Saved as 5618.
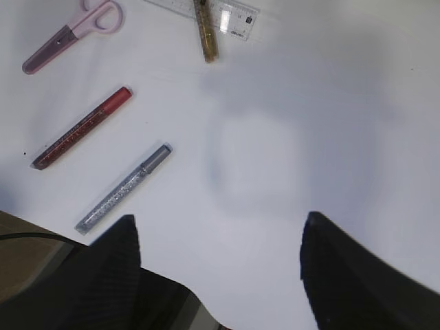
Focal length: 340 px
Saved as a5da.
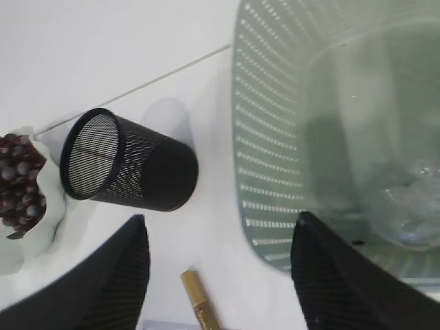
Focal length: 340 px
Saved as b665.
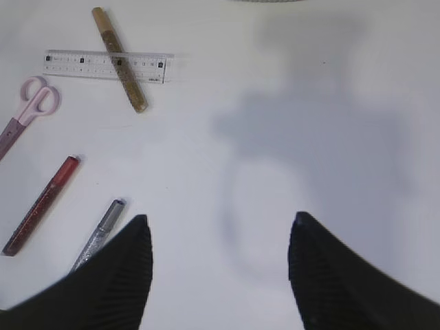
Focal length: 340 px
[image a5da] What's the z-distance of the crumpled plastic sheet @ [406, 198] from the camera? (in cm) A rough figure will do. 23
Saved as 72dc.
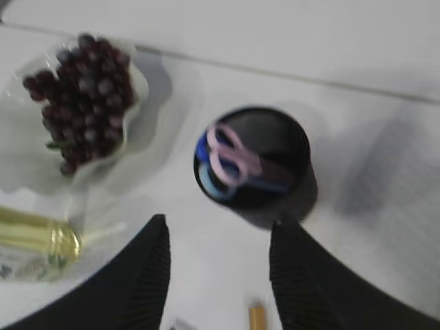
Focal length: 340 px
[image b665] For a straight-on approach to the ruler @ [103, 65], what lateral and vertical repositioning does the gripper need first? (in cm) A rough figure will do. left 12, up 1
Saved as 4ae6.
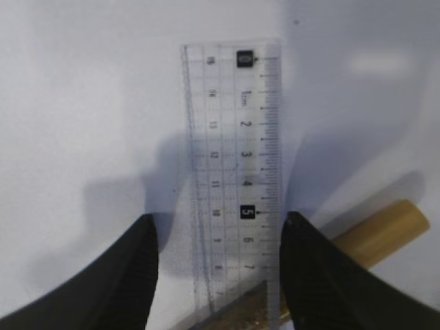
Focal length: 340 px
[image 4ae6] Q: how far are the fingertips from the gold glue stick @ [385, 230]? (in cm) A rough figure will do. 6
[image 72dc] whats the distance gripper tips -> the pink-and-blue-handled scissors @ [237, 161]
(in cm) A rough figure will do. 13
